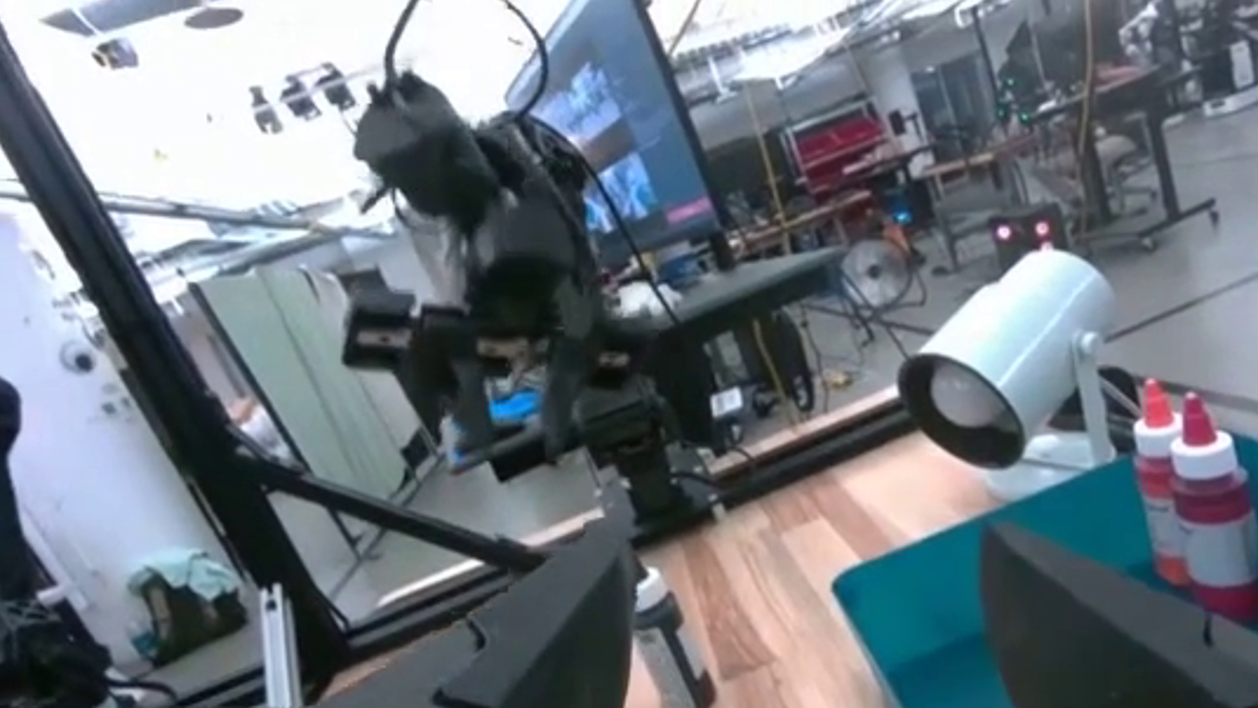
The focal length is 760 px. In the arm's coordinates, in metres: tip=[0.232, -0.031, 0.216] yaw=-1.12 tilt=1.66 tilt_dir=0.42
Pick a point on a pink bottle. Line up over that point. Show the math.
Pink bottle: pixel (1212, 497)
Going straight down, the gripper lands: below the image
Error right in the image ≈ 0.189 m
Error up in the image ≈ 0.248 m
Image right, in the arm's axes = (cos(yaw), sin(yaw)) = (cos(-1.12), sin(-1.12)) = (0.436, -0.900)
Image up, in the arm's axes = (-sin(yaw), cos(yaw)) = (0.900, 0.436)
Move = error right × image right + error up × image up = 0.189 × (0.436, -0.900) + 0.248 × (0.900, 0.436) = (0.306, -0.062) m
Goal = tip + move = (0.232, -0.031) + (0.306, -0.062) = (0.538, -0.093) m
Distance to move = √(0.306² + (-0.062)²) = 0.312 m
Lined up before the move (within 0.02 m)? 0.312 ≥ 0.02, so no
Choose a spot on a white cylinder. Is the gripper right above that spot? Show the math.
White cylinder: pixel (986, 379)
Going straight down, the gripper lands: below the image
Error right in the image ≈ 0.134 m
Error up in the image ≈ 0.404 m
Image right, in the arm's axes = (cos(yaw), sin(yaw)) = (cos(-1.12), sin(-1.12)) = (0.436, -0.900)
Image up, in the arm's axes = (-sin(yaw), cos(yaw)) = (0.900, 0.436)
Move = error right × image right + error up × image up = 0.134 × (0.436, -0.900) + 0.404 × (0.900, 0.436) = (0.422, 0.056) m
Goal = tip + move = (0.232, -0.031) + (0.422, 0.056) = (0.654, 0.025) m
Distance to move = √(0.422² + 0.056²) = 0.426 m
Lined up (within 0.02 m)? 0.426 ≥ 0.02, so no
